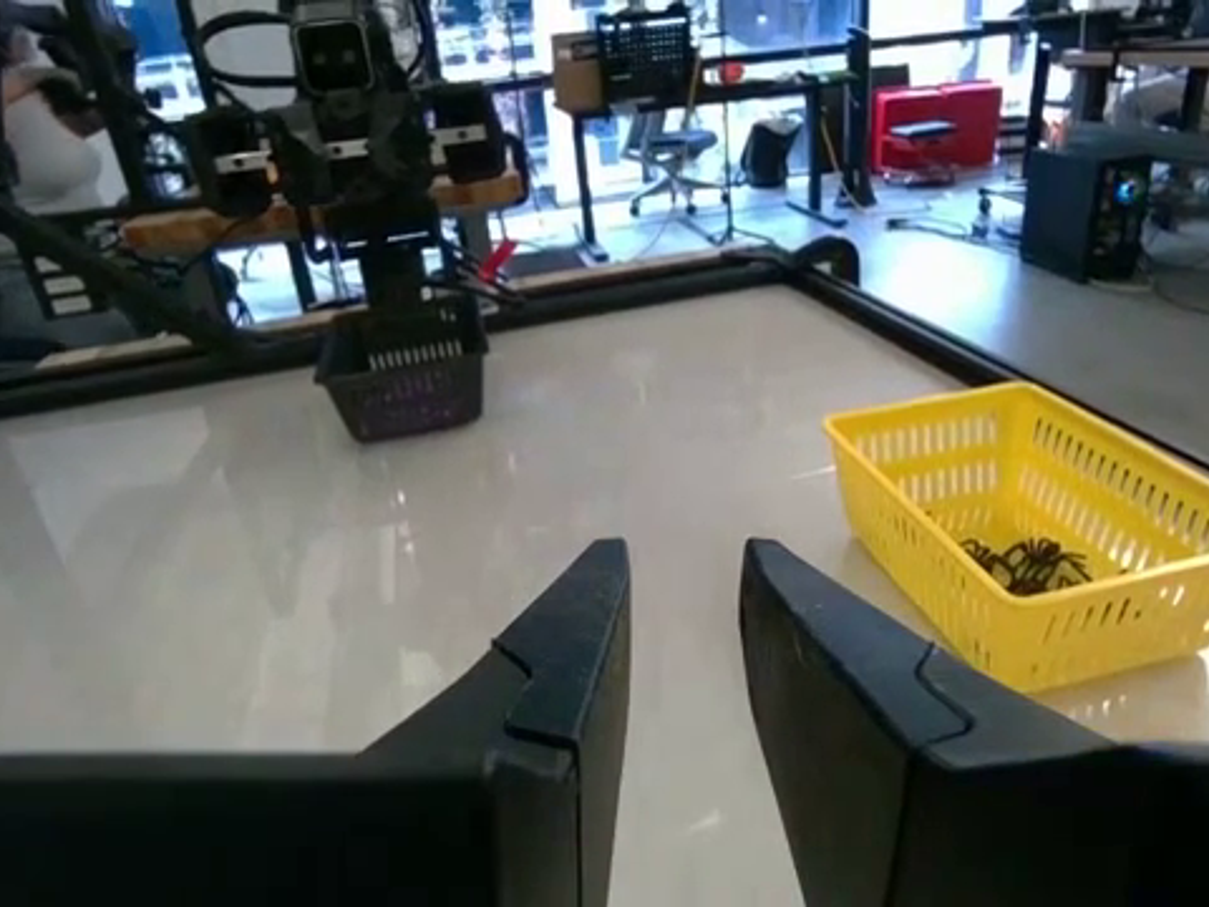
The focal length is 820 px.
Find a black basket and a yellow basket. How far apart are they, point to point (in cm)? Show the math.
Black basket: pixel (386, 411), depth ≈ 55.7 cm
Yellow basket: pixel (986, 464), depth ≈ 41.1 cm
Difference across the image ≈ 34.5 cm
Depth difference = 55.7 − 41.1 = 14.6 cm
Total distance = √(difference across the image² + depth difference²) = √(34.5² + 14.6²) = 37.5 cm
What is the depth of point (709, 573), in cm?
37.2
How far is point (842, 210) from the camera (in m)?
3.79
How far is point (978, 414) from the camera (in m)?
0.41
